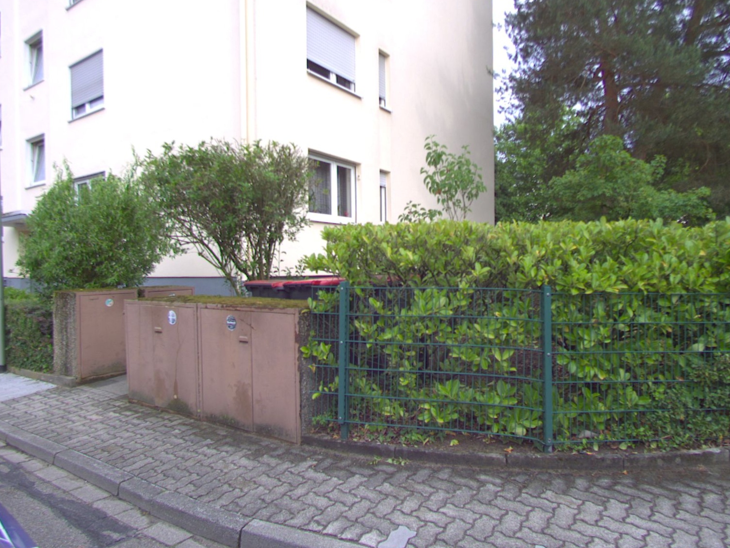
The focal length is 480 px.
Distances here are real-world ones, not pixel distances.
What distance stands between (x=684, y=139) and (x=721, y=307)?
29.4ft

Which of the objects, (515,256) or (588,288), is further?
(515,256)

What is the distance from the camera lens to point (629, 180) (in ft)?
26.1

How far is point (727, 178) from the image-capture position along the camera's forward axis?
11714 mm

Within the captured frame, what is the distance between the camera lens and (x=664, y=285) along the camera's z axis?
3367mm

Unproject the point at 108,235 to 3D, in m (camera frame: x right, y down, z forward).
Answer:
(-3.64, -0.54, 6.94)

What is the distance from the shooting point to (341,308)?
402cm

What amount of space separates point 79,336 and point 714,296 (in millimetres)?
6541

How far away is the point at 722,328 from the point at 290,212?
3905 millimetres

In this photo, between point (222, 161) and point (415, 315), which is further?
point (222, 161)

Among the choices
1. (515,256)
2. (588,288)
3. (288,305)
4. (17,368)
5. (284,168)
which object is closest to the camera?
(588,288)

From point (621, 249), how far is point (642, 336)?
649 mm

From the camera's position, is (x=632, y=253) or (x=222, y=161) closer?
(x=632, y=253)

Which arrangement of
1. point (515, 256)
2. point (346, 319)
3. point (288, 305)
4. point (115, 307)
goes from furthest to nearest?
point (115, 307) > point (346, 319) > point (288, 305) > point (515, 256)

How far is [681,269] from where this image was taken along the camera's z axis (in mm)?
3375

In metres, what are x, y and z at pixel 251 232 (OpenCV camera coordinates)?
(-1.21, -0.43, 5.17)

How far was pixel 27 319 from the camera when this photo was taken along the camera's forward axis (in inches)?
258

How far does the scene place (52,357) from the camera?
6402 mm

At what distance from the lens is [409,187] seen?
487 inches

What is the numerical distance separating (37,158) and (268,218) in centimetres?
1270

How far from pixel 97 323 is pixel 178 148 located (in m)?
2.77

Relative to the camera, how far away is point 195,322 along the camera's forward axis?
4.44m

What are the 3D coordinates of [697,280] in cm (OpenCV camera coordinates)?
(236, 4, 340)
